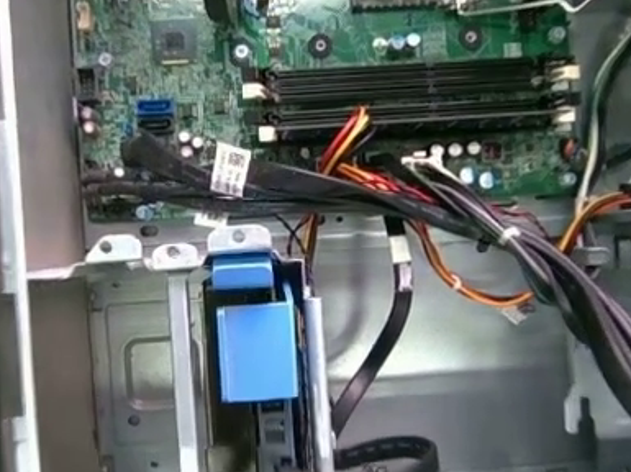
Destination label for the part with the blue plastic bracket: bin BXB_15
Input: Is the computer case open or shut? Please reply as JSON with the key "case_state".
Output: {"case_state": "open"}
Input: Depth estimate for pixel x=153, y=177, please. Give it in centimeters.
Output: Depth: 27.1 cm.
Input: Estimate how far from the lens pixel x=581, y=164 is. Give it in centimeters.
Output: It's roughly 33.0 cm from the lens.
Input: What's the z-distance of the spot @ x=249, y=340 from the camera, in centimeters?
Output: 17.6 cm from the camera.
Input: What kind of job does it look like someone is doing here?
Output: Servicing or disassembling a desktop computer
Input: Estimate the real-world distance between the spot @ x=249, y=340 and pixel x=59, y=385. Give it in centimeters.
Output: Straight line: 12.6 cm.
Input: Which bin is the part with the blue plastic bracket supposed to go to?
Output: Bin BXB_15
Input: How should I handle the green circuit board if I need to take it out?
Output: Hold it by the edges, avoiding static
